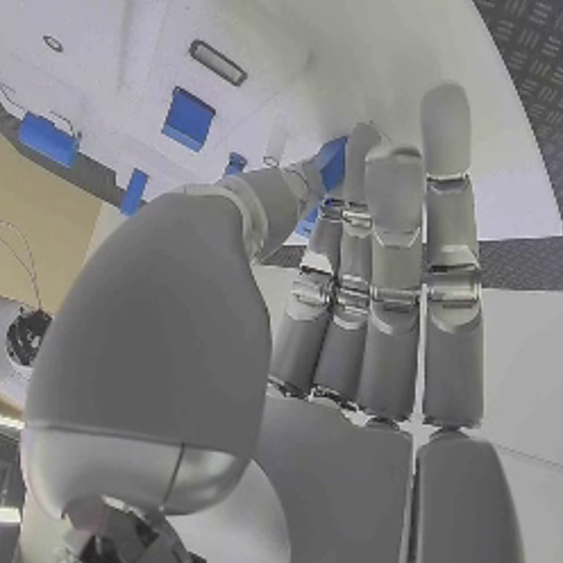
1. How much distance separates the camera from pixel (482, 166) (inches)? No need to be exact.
5 in.
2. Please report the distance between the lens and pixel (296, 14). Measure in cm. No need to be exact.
8 cm.
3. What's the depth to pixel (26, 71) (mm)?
141 mm.
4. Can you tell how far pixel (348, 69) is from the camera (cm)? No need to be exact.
10 cm.
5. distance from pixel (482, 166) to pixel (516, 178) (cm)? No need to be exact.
2 cm.
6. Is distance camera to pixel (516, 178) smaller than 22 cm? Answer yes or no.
Yes.
